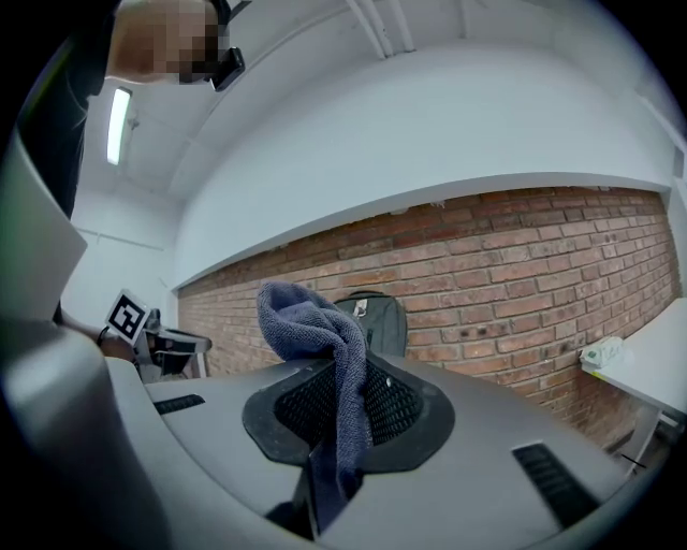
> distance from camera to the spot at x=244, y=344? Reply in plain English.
That's 0.903 m.
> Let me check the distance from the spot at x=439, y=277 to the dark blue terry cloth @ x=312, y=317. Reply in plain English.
0.527 m or so.
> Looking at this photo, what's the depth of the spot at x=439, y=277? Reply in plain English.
Maybe 0.514 m.
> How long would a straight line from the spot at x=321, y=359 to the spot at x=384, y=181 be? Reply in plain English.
Close to 0.562 m.
